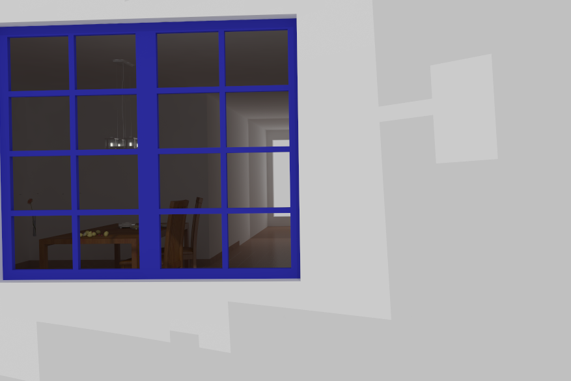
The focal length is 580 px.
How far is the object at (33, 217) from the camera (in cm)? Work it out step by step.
Opposite edges: (30, 198), (35, 236)
Real size ≈ 37.0 cm
Apparent size = √((35 - 30)² + (236 - 198)²) = 38 px
Distance from the camera = focal length · real size / apparent size = 580 · 37.0 / 38 = 564.7 cm
